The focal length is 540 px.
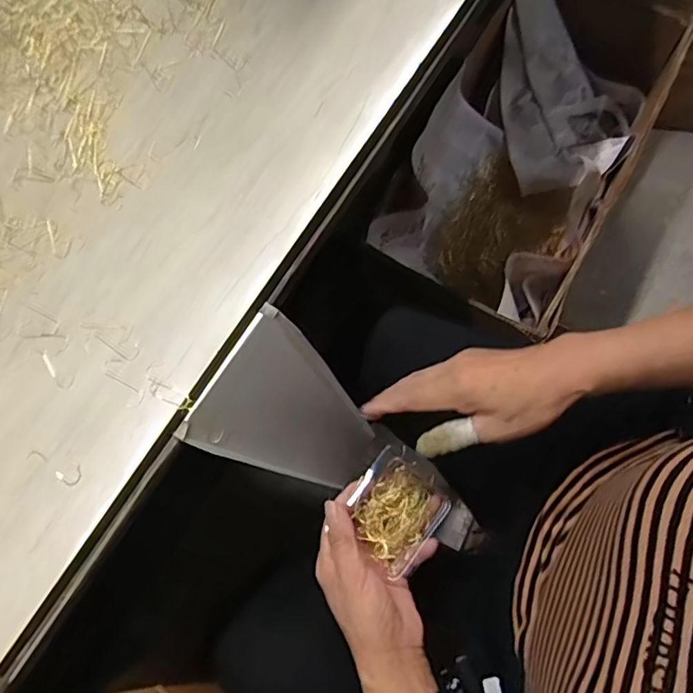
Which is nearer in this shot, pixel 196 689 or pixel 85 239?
pixel 85 239

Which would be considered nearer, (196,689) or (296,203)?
(296,203)

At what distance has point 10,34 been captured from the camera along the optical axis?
491 mm

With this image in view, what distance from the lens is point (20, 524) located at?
0.367m

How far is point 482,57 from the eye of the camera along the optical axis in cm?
91.9

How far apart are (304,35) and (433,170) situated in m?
0.503

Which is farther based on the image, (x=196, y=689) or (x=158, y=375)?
(x=196, y=689)

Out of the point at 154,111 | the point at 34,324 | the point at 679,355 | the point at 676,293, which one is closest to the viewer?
the point at 679,355

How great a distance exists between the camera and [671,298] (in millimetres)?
1287

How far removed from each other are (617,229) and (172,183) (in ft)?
3.640

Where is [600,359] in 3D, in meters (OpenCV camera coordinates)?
(0.178, 0.009, 0.378)

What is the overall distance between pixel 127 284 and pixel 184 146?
0.127 metres

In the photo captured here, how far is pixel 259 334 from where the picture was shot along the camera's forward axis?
41.6 centimetres

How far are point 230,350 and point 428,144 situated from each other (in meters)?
0.646

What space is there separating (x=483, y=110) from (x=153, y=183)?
28.53 inches

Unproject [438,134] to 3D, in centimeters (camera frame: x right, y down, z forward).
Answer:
(15.4, -35.3, 90.0)

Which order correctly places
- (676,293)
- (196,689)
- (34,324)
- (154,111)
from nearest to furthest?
(34,324)
(154,111)
(196,689)
(676,293)

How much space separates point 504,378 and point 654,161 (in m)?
1.318

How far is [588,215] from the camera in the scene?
0.928 metres

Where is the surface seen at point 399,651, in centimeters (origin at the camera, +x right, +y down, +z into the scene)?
(3.7, 21.5, 38.0)

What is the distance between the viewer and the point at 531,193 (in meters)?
0.899

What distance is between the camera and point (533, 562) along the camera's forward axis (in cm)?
41.1

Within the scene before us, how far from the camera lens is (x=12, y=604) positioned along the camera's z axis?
0.354 metres
